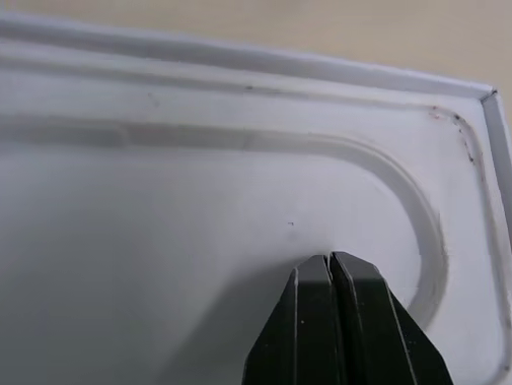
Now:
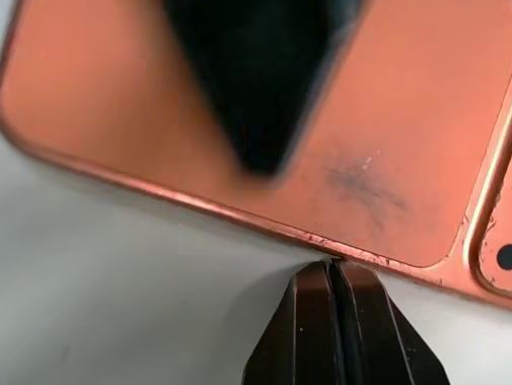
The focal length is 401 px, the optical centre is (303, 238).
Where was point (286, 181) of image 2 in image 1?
out of view
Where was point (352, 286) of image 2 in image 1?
on the gripper
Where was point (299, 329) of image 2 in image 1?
on the gripper
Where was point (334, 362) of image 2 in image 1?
on the gripper
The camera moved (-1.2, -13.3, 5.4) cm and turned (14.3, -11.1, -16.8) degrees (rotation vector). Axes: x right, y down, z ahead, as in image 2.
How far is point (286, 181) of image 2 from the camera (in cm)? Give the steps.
In image 1: out of view, so can't triangulate
Depth by eye ≈ 8.8 cm
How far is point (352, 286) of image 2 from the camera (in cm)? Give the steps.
In image 1: it moves with the camera, so can't triangulate
Depth by eye ≈ 7.6 cm
